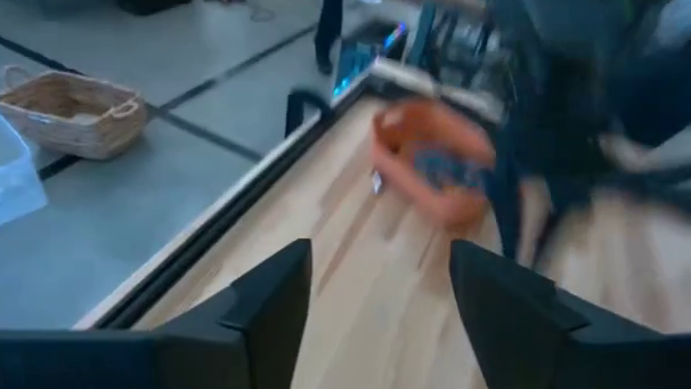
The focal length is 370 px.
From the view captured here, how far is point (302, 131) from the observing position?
0.604m

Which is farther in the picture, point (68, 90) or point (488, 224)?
point (68, 90)

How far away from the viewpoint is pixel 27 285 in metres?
1.236

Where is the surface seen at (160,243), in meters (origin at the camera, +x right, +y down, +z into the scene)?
(-0.712, 0.189, 1.428)

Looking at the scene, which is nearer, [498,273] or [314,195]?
[498,273]

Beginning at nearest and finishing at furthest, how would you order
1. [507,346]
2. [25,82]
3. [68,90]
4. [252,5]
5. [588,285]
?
1. [507,346]
2. [588,285]
3. [25,82]
4. [68,90]
5. [252,5]

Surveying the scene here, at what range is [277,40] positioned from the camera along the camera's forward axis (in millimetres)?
3006

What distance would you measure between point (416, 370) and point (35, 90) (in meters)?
2.071

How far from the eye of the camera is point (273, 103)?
229.7 cm

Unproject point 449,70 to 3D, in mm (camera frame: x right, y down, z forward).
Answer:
(760, -904, 2667)

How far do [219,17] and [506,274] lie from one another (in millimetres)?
3636

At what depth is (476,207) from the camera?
1.621 feet

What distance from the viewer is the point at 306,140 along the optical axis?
0.592 metres

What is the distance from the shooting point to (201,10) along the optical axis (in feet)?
10.639

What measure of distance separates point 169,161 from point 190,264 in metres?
1.537

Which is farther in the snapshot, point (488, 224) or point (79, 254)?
point (79, 254)

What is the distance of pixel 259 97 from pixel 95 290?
4.748 feet

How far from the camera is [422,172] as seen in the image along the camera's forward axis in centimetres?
57.4

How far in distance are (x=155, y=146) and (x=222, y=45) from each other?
1.316 metres

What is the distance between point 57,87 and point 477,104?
195.7cm

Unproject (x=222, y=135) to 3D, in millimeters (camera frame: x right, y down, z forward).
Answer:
(-657, -318, 1991)

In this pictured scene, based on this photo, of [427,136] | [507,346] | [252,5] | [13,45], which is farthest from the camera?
[252,5]

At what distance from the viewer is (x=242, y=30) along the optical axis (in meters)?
3.063
